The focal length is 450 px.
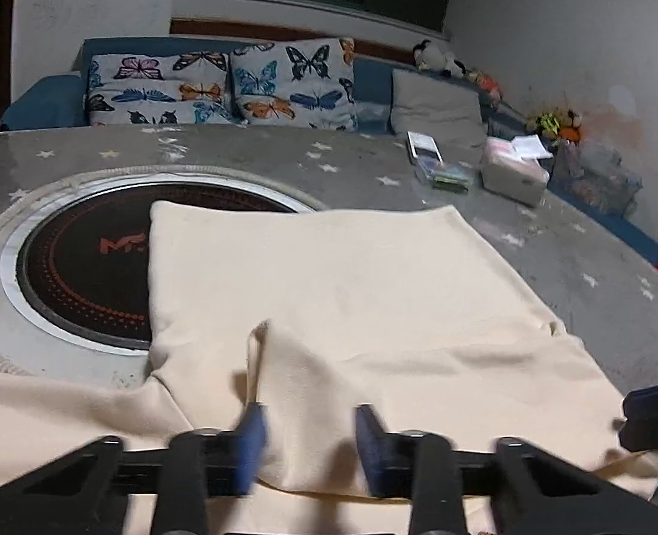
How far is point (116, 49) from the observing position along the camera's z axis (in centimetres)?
163.5

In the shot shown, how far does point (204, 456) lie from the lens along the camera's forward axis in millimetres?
93

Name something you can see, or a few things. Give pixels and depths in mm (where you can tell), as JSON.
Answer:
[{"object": "round black hotplate", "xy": [79, 268], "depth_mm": 265}, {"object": "small flat box", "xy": [433, 158]}, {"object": "tissue box", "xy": [514, 175], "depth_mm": 557}]

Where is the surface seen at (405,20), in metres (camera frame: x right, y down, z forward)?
(0.583, -1.862, 2.954)

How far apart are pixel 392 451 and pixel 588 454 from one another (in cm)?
15.9

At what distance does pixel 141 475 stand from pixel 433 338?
20.7 centimetres

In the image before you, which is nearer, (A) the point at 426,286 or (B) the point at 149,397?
(B) the point at 149,397

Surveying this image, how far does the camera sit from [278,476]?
0.507 ft

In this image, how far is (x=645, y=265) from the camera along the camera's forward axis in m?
0.501

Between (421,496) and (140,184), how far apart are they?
395 mm

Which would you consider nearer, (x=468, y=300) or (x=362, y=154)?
(x=468, y=300)

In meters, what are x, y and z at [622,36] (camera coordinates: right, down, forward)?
(1.596, -1.287, 1.784)

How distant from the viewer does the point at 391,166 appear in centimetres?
57.7

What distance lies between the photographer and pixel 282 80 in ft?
6.313

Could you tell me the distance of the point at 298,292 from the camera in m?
0.279

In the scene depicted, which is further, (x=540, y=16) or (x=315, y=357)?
(x=540, y=16)

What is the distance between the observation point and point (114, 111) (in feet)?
5.068

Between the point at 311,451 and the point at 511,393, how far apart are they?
5.06 inches
